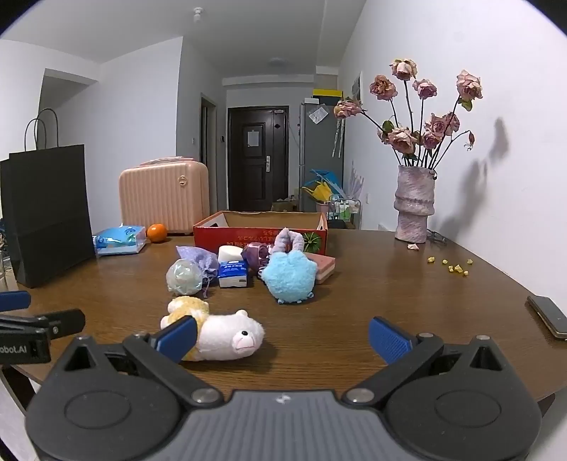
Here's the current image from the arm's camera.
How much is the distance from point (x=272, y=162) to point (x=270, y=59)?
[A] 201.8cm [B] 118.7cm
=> A
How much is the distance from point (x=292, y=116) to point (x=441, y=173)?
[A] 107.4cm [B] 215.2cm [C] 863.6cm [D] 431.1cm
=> D
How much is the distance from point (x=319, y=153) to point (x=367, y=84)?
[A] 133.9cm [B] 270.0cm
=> A
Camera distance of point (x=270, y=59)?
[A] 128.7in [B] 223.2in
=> A
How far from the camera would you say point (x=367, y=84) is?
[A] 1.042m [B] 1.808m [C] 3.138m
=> B
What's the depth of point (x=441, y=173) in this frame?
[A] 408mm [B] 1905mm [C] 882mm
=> C
